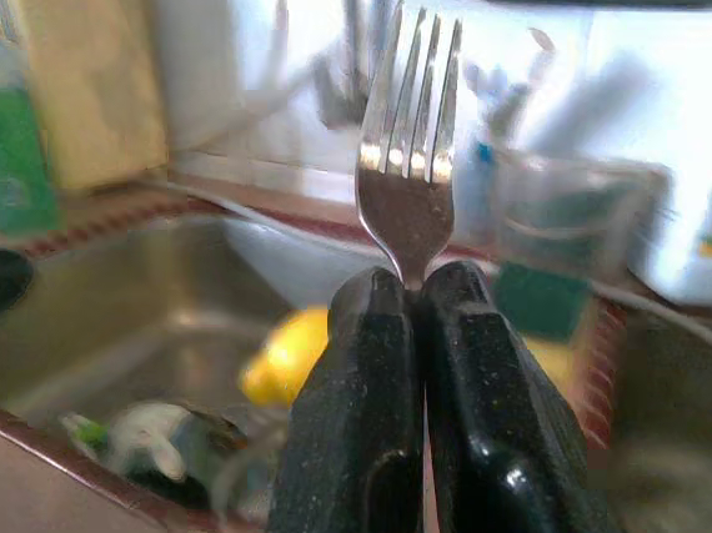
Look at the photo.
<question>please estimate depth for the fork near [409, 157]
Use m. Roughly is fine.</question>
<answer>Approximately 0.12 m.</answer>
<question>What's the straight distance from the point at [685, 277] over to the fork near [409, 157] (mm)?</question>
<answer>Looks like 312 mm.</answer>
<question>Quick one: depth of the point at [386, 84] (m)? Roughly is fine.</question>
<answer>It's about 0.12 m away.</answer>
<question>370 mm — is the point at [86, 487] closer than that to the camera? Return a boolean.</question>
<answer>True</answer>
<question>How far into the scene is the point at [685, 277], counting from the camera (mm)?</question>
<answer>The camera is 342 mm from the point at [685, 277].</answer>
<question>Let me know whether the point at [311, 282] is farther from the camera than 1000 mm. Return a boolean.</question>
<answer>False</answer>
